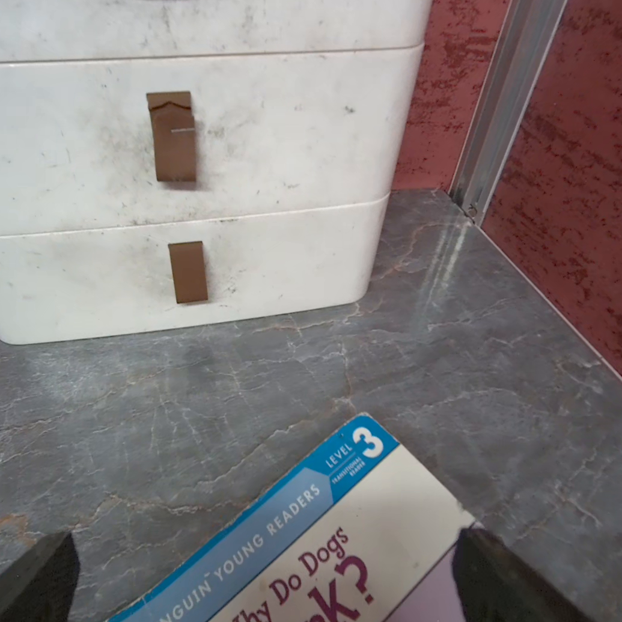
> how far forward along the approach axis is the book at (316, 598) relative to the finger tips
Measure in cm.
About 3.5 cm.
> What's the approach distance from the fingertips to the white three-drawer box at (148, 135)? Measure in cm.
About 15.6 cm.
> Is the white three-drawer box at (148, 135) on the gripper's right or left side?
Left.
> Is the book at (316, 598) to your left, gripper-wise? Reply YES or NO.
NO.
